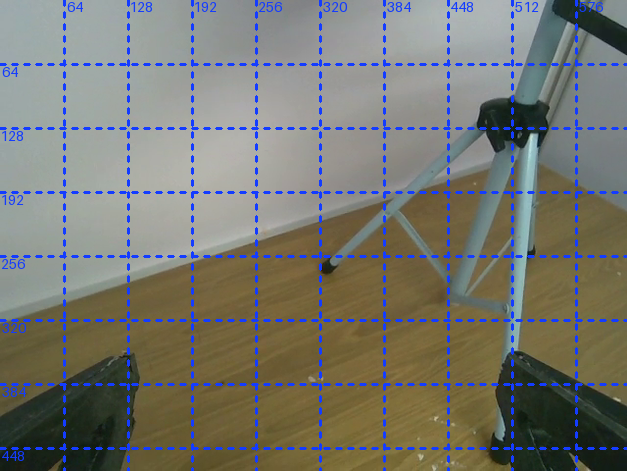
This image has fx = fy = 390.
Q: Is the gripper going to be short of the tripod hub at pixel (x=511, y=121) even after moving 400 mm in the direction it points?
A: no
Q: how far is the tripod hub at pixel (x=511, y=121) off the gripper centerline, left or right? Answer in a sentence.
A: The off-center distance of the tripod hub at pixel (x=511, y=121) from the gripper centerline is 168 mm right.
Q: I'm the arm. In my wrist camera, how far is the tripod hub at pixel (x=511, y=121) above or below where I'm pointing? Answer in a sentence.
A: The up/down move of the end effector in its own frame that lines it up with the tripod hub at pixel (x=511, y=121) is 23 mm up.
